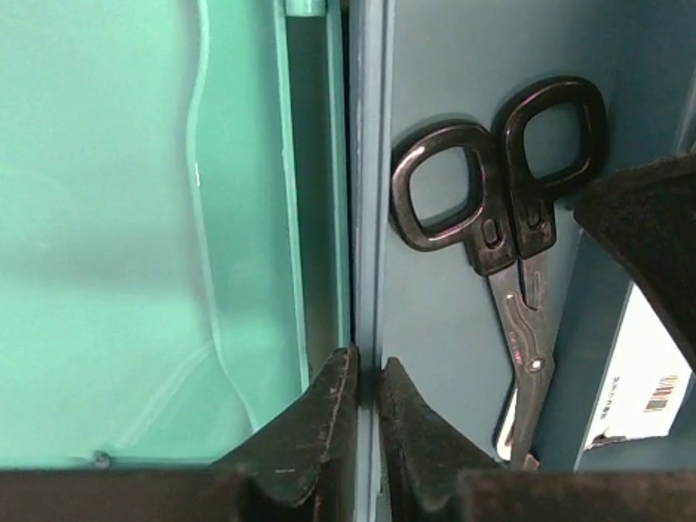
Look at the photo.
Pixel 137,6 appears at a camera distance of 6 in.
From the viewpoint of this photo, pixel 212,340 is 7 in away.
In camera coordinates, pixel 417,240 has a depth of 6 in.
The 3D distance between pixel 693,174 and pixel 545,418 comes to 4 in.
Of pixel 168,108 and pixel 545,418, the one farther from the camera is pixel 545,418.
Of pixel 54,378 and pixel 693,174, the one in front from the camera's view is pixel 693,174.
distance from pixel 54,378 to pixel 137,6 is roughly 5 in
